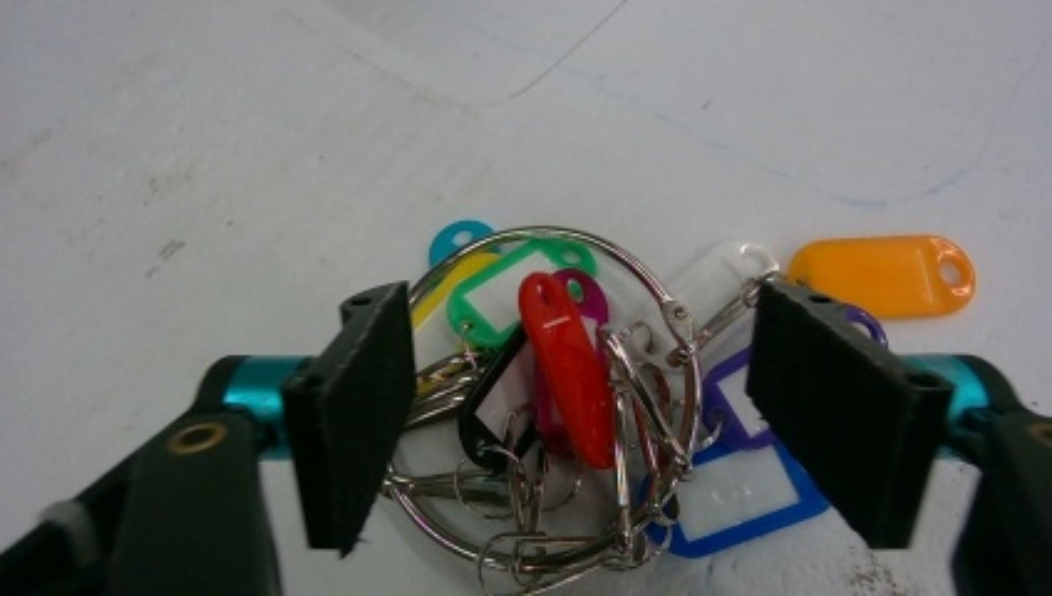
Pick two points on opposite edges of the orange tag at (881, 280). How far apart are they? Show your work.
Physical size ≈ 2.2 cm
Edge pixels: (879, 236), (884, 318)
Apparent size = √((884 − 879)² + (318 − 236)²) = 82 px
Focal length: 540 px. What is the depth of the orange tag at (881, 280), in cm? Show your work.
Distance from the camera = focal length × physical size / apparent size = 540 × 2.2 / 82 = 14.5 cm
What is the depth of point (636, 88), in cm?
18.6
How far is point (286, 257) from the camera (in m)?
0.17
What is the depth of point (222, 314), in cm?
16.6
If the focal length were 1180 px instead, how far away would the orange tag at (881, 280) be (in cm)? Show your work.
Distance from the camera = focal length × physical size / apparent size = 1180 × 2.2 / 82 = 31.7 cm
